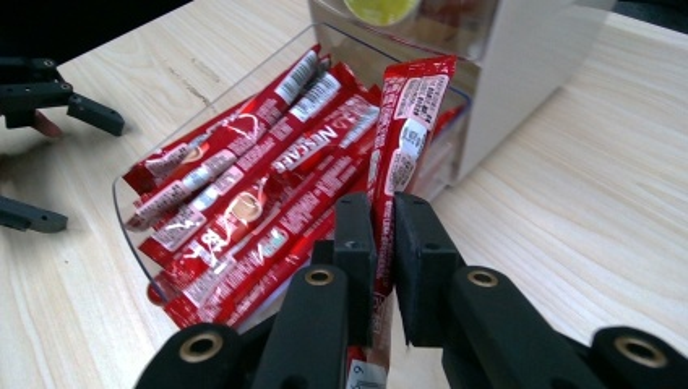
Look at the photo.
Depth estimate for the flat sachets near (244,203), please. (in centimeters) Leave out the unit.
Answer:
17.8
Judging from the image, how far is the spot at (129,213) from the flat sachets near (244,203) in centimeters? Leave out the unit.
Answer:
6.0
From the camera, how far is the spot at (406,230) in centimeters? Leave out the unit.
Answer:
8.3
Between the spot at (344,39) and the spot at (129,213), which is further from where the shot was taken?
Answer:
spot at (344,39)
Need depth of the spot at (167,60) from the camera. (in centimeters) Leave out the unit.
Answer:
37.1
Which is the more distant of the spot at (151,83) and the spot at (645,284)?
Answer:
spot at (151,83)
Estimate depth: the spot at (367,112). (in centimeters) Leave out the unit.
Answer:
19.3
